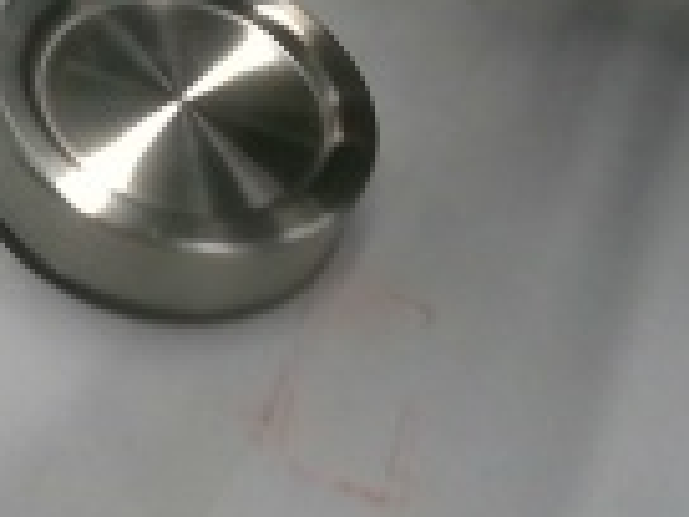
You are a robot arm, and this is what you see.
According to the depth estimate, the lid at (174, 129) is 19.0 centimetres from the camera.
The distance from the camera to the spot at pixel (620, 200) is 25.1 centimetres.
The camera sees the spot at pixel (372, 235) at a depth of 21.8 centimetres.
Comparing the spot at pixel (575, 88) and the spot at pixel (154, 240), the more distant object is the spot at pixel (575, 88).
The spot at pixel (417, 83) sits 24.9 centimetres from the camera.
